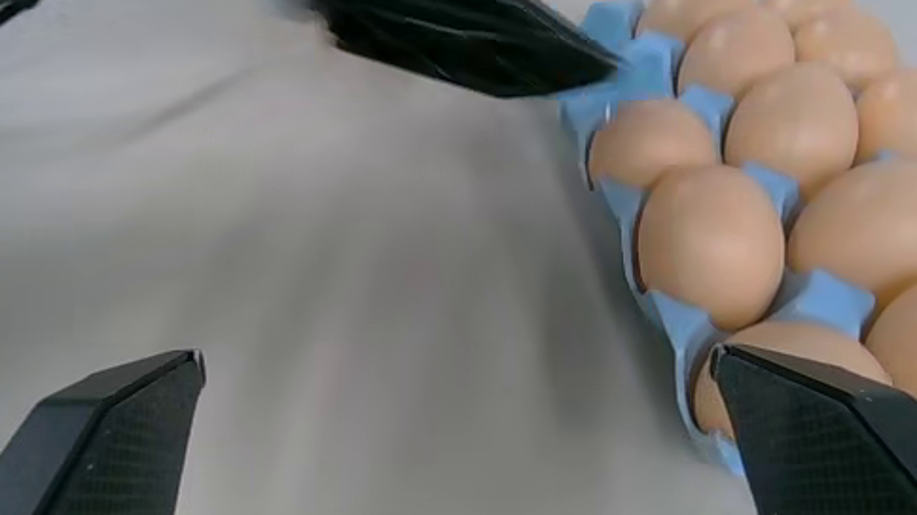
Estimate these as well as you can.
How far does the camera sit from the smooth tan oval egg @ [796, 122]? Answer in a sentence. The smooth tan oval egg @ [796, 122] has a depth from the camera of 24.1 cm.
Grasp planning: width of the smooth tan oval egg @ [796, 122]? Answer in a sentence. The breadth of the smooth tan oval egg @ [796, 122] is about 3.9 cm.
